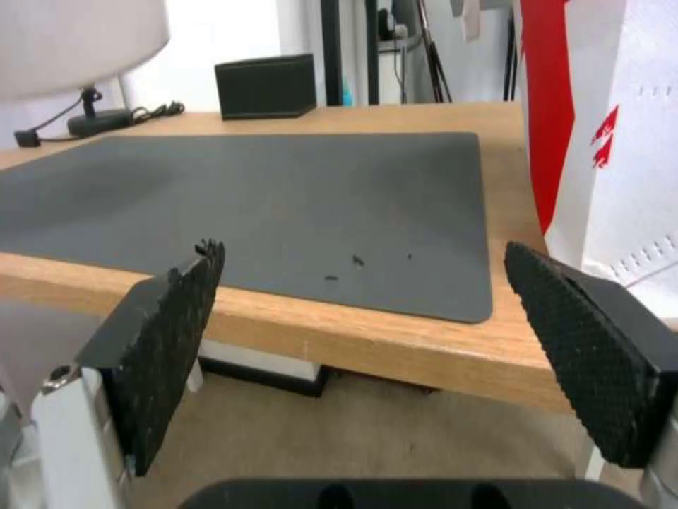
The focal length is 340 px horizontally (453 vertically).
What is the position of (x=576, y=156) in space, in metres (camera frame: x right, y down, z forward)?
(0.141, -0.044, 0.205)

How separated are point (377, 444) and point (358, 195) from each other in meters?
0.847

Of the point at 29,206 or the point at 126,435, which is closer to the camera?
the point at 126,435

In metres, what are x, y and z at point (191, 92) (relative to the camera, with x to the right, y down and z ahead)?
(-0.424, -0.348, 0.978)

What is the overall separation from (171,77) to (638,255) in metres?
1.089

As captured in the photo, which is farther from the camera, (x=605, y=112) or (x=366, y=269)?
(x=366, y=269)

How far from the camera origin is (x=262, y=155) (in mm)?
561

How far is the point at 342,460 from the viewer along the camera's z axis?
1.055 m

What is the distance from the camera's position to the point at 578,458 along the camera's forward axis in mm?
987

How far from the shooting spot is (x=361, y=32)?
1464 millimetres

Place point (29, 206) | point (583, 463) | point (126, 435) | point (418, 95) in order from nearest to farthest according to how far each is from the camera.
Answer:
point (126, 435), point (29, 206), point (583, 463), point (418, 95)

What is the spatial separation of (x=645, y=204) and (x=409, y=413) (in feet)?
3.456

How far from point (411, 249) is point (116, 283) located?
0.267m

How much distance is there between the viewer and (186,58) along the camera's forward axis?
0.948 metres

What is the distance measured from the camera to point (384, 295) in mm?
261

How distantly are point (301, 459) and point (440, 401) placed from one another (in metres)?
0.488

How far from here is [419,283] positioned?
0.268 metres

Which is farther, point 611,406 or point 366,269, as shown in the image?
point 366,269

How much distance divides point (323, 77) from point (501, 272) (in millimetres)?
955

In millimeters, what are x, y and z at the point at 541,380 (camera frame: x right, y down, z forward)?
(123, 58, 210)

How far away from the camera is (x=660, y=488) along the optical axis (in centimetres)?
7.3

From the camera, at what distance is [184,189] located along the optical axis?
47.3cm

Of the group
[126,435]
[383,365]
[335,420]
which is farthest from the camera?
[335,420]
